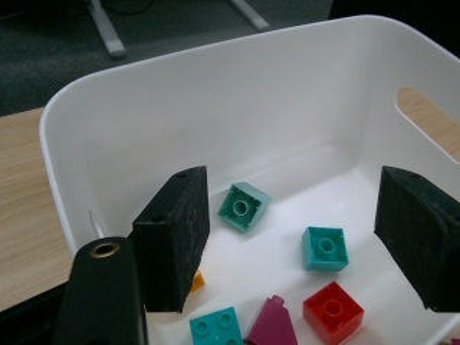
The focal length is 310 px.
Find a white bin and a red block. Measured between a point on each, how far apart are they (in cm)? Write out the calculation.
White bin: pixel (266, 107), depth: about 25.7 cm
Red block: pixel (334, 312), depth: about 22.3 cm
Difference in the image plane: about 16.2 cm
Depth difference = 25.7 - 22.3 = 3.4 cm
Straight-line distance = sqrt(difference in the image plane^2 + depth difference^2) = sqrt(16.2^2 + 3.4^2) = 16.6 cm
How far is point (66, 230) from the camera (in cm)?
11.0
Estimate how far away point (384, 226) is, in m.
0.098
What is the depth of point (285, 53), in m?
0.225
